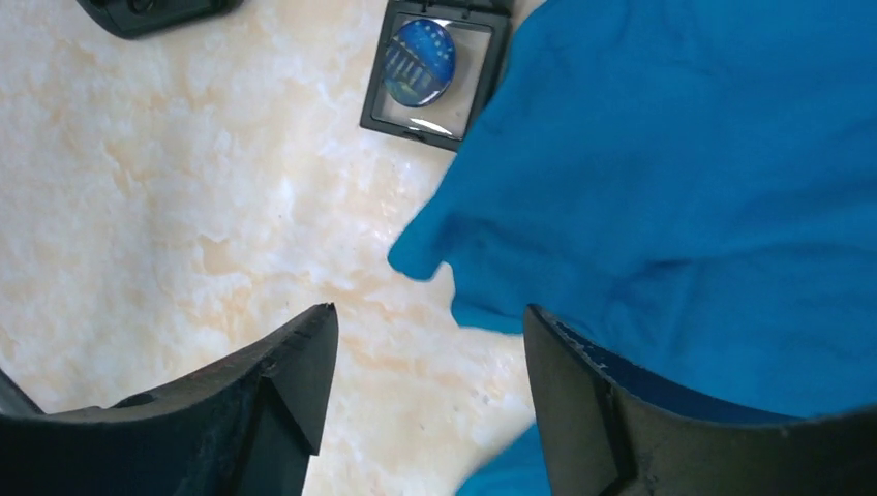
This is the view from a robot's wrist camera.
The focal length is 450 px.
[request] Give me the fingertip distance to the brooch. Reply in plain English.
[reply] The Euclidean distance from the gripper fingertips to the brooch is 14.1cm.
